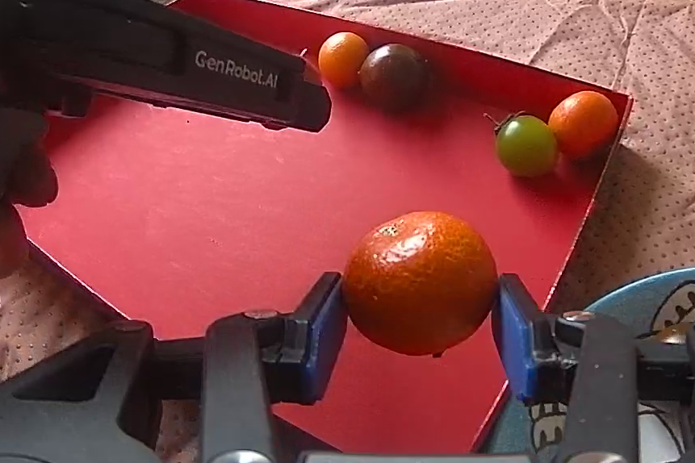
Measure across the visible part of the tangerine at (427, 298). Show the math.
Actual span ≈ 3.0 cm
Edges: (389, 222), (451, 346)
Span in the image = √((451 - 389)² + (346 - 222)²) = 139 px
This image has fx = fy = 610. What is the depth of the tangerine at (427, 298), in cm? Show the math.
Depth = focal length × actual span / span in the image = 610 × 3.0 / 139 = 13.2 cm
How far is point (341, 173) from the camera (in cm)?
32.3
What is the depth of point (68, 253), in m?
0.28
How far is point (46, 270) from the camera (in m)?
0.26
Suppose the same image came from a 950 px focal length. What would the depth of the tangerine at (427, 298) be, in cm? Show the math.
Depth = focal length × actual span / span in the image = 950 × 3.0 / 139 = 20.5 cm
